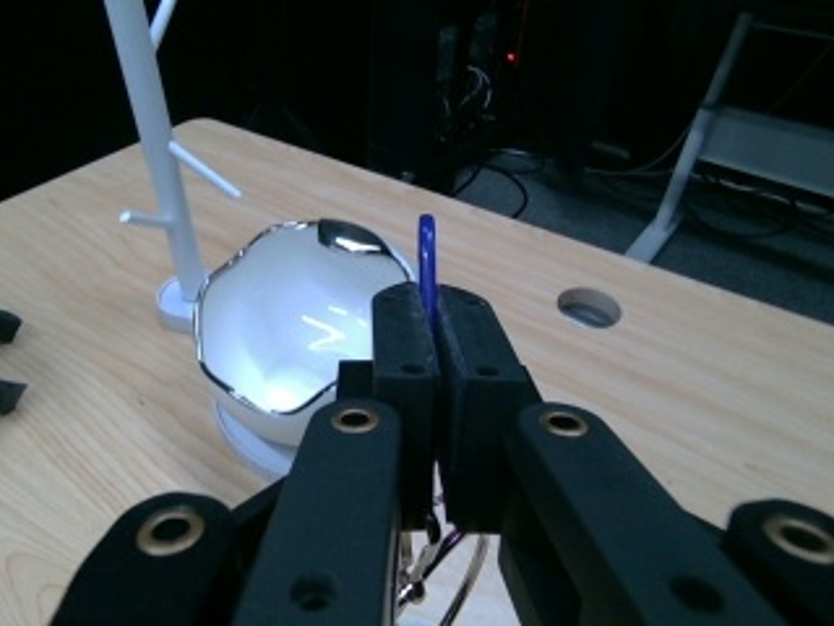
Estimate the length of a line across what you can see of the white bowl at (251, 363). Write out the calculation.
Physical span ≈ 12.3 cm
Edge pixels: (216, 402), (363, 229)
Span in the image = √((363 − 216)² + (402 − 229)²) = 227 px
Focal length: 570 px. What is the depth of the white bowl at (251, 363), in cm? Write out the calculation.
Distance from the camera = focal length × physical span / span in the image = 570 × 12.3 / 227 = 30.9 cm
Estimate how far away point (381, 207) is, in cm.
56.1
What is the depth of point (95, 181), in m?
0.605
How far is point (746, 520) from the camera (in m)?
0.057
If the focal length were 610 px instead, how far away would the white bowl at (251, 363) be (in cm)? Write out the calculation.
Distance from the camera = focal length × physical span / span in the image = 610 × 12.3 / 227 = 33.1 cm
